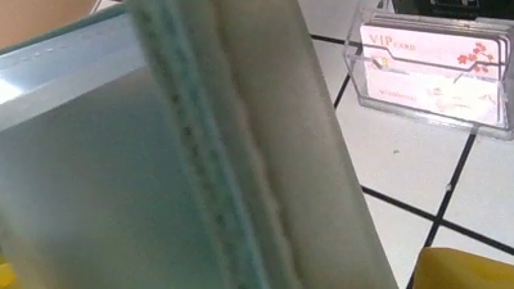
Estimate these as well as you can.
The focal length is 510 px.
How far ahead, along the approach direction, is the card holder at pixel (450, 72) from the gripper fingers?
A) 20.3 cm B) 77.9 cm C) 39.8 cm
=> A
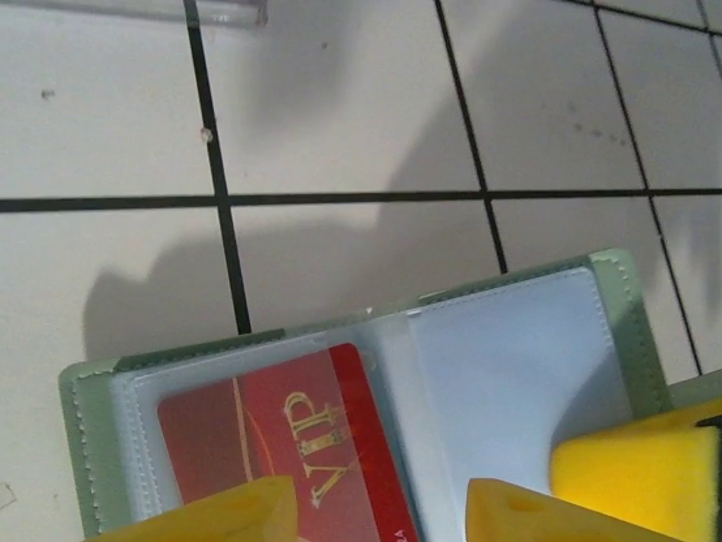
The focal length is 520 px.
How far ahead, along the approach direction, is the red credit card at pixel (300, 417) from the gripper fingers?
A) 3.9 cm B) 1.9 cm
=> A
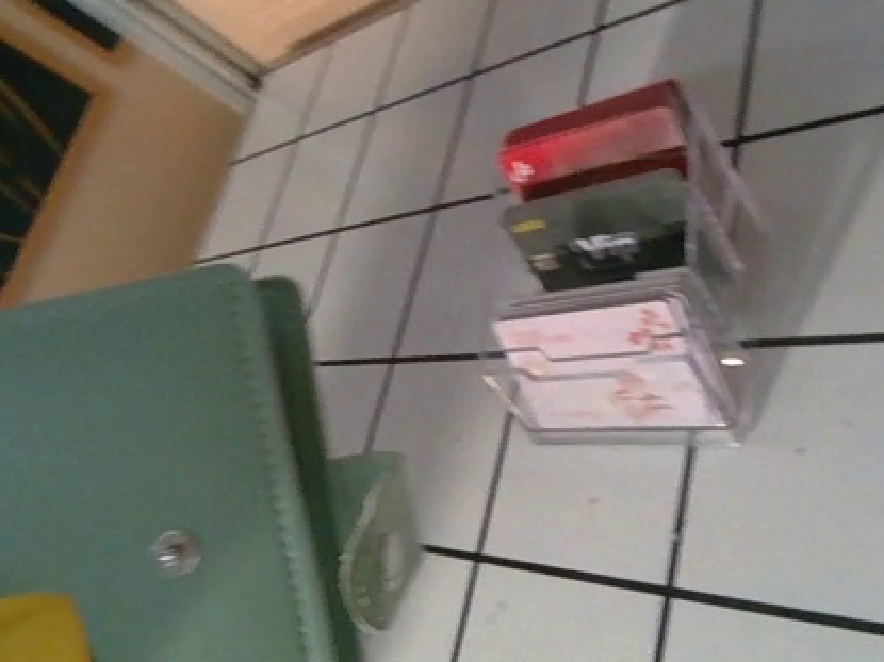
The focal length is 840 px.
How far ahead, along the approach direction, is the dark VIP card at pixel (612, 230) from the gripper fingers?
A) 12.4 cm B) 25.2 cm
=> B
